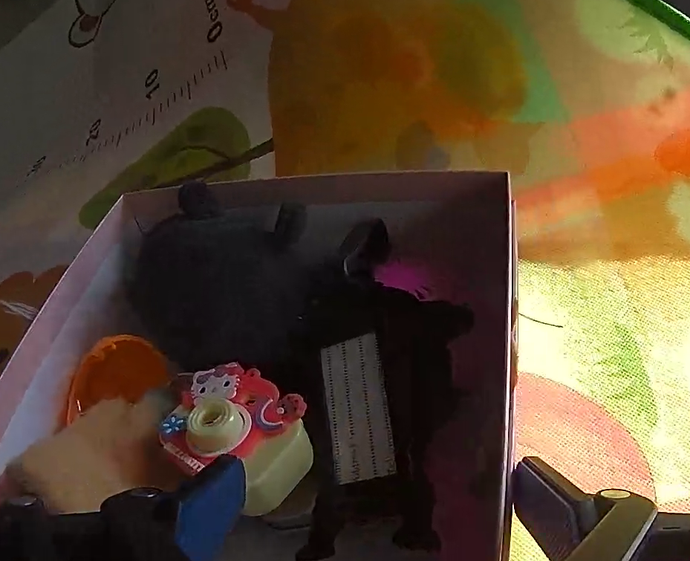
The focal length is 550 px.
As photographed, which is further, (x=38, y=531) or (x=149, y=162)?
(x=149, y=162)

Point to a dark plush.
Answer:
[227,278]

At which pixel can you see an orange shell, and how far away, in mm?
[116,382], 192 mm

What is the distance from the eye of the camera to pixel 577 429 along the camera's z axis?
0.20m

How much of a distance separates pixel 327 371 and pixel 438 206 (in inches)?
3.35

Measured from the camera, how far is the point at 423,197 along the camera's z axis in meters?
0.23

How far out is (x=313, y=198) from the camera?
9.40 inches

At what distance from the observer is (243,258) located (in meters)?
0.22

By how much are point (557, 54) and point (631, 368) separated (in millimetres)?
184

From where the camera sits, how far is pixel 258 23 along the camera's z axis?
39.2cm

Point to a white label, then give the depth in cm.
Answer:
(361, 419), 17.8 cm

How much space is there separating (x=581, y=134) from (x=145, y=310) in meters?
0.24

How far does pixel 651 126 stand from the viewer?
25.4 cm

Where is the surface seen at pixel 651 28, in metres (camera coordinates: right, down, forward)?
(0.167, -0.145, 0.251)

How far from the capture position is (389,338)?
0.622 ft

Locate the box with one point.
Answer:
(502, 367)

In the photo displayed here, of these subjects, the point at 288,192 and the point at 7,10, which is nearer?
the point at 288,192

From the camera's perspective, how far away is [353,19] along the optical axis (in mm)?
344

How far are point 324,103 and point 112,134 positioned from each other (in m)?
0.27

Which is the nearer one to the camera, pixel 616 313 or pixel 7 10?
pixel 616 313

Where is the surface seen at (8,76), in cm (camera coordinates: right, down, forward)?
(-47.2, -29.5, 63.6)
